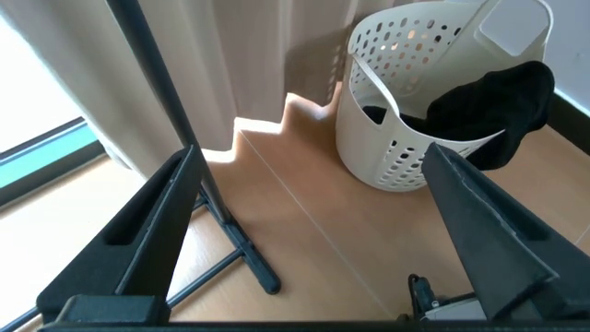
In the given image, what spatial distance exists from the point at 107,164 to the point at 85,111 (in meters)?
0.43

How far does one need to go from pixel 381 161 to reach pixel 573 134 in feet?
2.40

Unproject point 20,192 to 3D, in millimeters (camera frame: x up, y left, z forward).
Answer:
(-70, 687, 766)

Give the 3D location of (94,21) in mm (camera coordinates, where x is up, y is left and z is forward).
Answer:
(209, 286, 439)

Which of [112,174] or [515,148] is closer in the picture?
[515,148]

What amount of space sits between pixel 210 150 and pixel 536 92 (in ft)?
2.51

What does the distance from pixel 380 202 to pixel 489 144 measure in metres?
0.30

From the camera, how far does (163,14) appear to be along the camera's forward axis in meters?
0.45

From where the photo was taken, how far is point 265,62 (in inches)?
26.60

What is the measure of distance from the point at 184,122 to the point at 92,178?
1.970 feet

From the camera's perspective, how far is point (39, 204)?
2.532 feet

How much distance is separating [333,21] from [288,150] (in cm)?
36.4

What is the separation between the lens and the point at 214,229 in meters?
0.76

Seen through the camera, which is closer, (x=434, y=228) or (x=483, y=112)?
(x=483, y=112)

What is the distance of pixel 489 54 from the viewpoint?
0.71m

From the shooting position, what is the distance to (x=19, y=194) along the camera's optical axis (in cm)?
76.7

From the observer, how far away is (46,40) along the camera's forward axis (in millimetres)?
374

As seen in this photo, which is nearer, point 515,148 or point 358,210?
point 515,148

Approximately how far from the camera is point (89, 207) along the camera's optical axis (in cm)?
77.2

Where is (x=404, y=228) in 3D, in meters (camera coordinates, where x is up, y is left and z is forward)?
(-0.165, -0.295, 0.786)

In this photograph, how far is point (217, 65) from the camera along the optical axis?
0.64 meters
